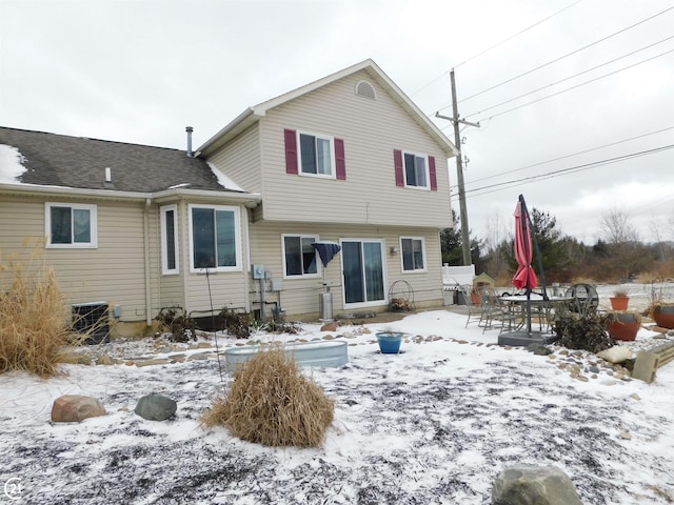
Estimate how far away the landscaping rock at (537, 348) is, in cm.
589.1
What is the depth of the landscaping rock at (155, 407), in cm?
331.4
